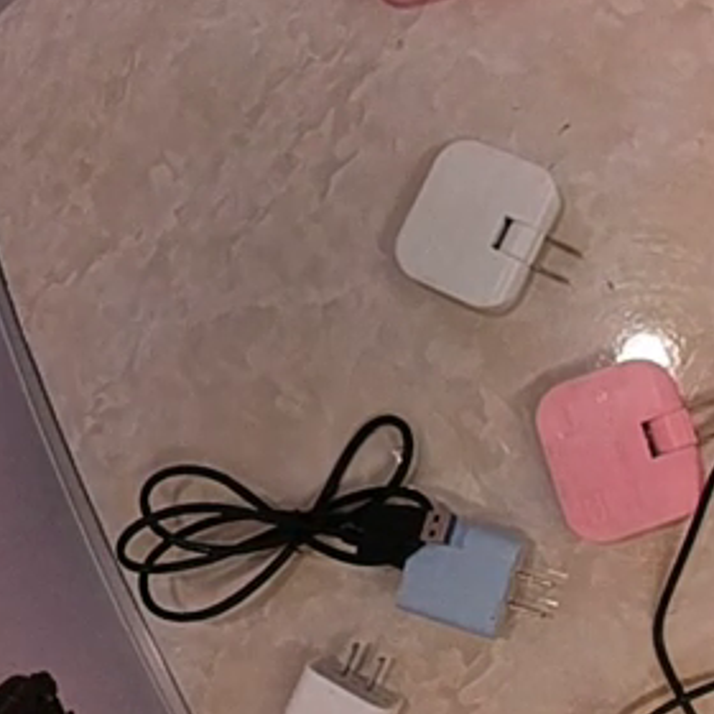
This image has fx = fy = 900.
Operator: Which of the pink charger located at x=618, y=427 or the white charger located at x=488, y=205 would a right-to-left scan of the image pass over first? Return JSON.
Robot: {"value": "the pink charger"}
Operator: Sweeping your gaze from the left side of the picture, which of the white charger located at x=488, y=205 or the pink charger located at x=618, y=427 would you notice later? Return JSON.
Robot: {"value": "the pink charger"}
Operator: With y growing downward, would a filter keeping objects whose y is smaller than the y of the white charger located at x=488, y=205 keep the pink charger located at x=618, y=427? Return JSON.
Robot: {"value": "no"}
